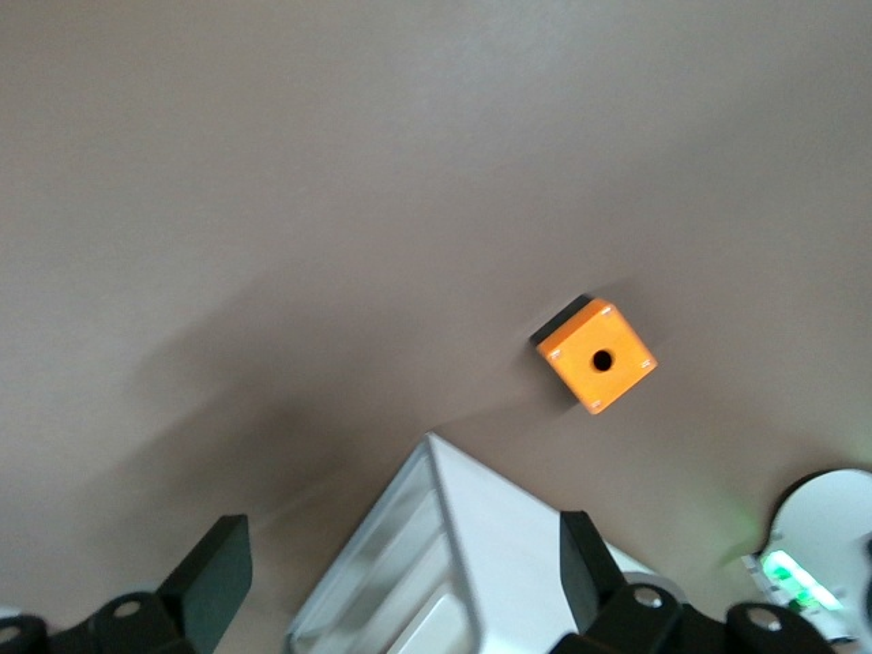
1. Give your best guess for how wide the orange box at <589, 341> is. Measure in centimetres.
~7.5 cm
